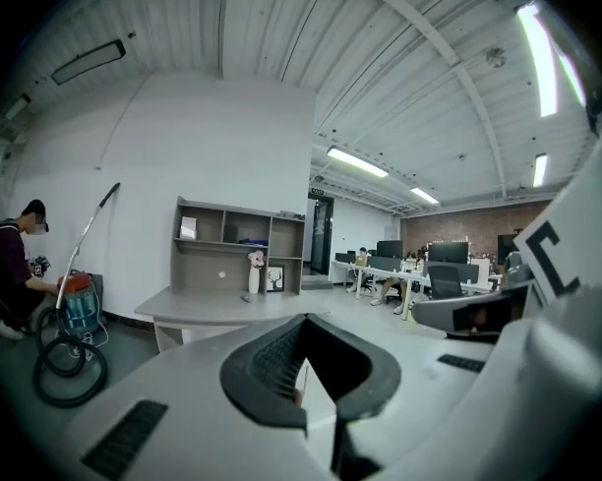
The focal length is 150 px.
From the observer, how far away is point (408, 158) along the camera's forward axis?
2238 mm

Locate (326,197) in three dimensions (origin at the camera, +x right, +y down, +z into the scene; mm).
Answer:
(744, -1291, 4290)

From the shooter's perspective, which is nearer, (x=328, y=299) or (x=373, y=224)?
(x=328, y=299)

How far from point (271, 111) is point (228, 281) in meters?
1.55

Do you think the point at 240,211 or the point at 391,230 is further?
the point at 391,230

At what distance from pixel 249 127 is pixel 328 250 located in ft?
11.85

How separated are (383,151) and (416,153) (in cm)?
62.6

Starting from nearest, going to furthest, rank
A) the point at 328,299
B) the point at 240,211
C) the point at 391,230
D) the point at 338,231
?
the point at 240,211
the point at 328,299
the point at 338,231
the point at 391,230

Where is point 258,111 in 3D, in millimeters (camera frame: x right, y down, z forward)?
(-395, -1187, 1092)

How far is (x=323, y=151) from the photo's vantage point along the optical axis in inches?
96.41

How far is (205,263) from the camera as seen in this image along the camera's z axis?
929 mm

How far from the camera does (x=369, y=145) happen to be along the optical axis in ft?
7.07

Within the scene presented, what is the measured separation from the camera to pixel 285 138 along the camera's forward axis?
1185mm

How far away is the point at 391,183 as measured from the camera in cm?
320.4

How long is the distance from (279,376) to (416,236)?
19.145 feet

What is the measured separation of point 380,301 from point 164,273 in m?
3.46

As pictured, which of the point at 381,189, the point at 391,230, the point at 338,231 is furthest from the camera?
the point at 391,230

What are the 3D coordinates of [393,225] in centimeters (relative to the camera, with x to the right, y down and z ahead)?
(353.3, -57.1, 510.7)

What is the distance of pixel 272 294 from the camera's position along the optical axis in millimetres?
1007

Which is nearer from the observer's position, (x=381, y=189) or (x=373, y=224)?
(x=381, y=189)

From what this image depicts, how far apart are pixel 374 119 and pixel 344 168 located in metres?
1.34

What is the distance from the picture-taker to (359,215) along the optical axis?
4.60 metres

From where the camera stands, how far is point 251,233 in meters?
1.06
